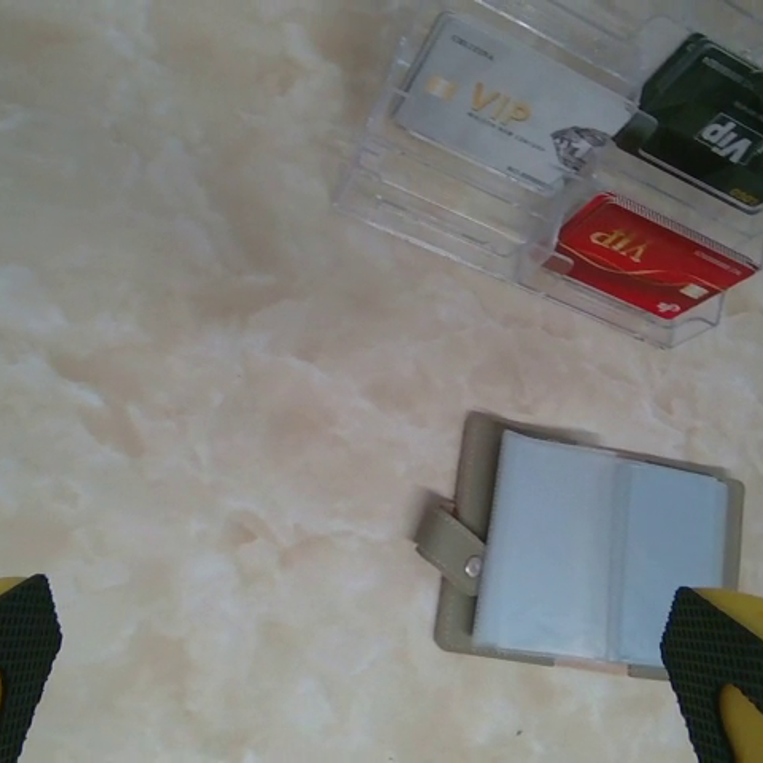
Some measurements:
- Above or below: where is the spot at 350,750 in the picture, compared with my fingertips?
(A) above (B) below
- B
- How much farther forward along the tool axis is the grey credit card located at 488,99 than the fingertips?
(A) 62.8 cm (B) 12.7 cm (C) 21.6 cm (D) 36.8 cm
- C
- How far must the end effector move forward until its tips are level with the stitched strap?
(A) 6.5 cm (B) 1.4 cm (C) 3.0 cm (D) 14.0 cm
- D
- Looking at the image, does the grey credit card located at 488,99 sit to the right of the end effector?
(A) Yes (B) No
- A
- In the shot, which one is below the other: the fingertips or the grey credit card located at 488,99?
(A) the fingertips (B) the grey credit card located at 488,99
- A
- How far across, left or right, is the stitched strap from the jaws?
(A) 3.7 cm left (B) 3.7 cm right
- B
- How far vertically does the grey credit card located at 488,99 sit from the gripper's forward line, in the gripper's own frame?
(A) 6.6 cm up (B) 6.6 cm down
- A
